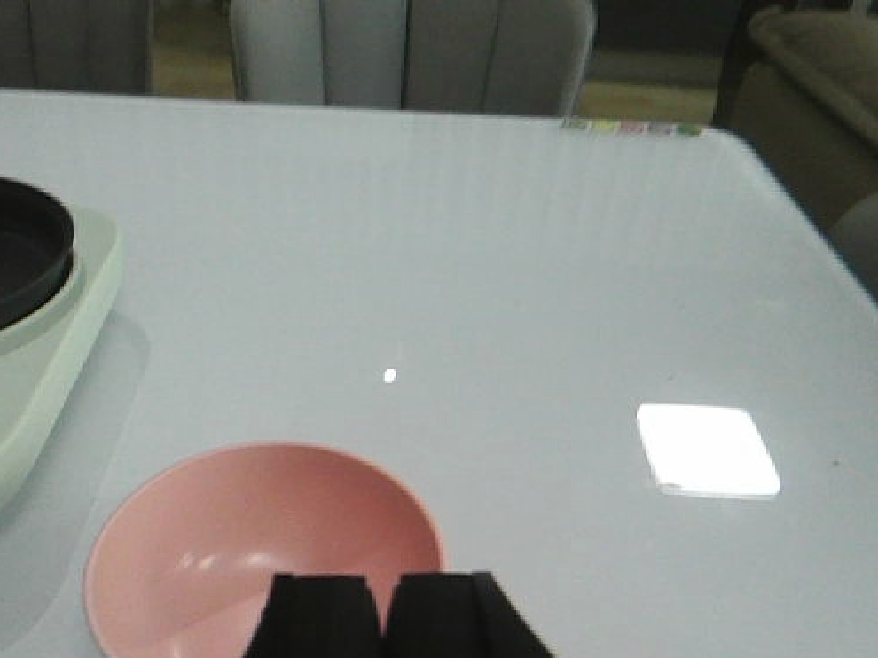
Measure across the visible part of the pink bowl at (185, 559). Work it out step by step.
Physical size: about 13.7 cm
Opposite edges: (96, 638), (396, 482)
Size in the image = sqrt((396 - 96)^2 + (638 - 482)^2) = 338 px
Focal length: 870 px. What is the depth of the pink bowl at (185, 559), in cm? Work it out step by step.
Depth = focal length * physical size / size in the image = 870 * 13.7 / 338 = 35.3 cm
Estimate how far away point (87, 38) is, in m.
1.464
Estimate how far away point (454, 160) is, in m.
0.799
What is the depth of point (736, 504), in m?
0.457
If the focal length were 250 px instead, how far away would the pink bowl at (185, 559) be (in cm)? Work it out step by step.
Depth = focal length * physical size / size in the image = 250 * 13.7 / 338 = 10.1 cm
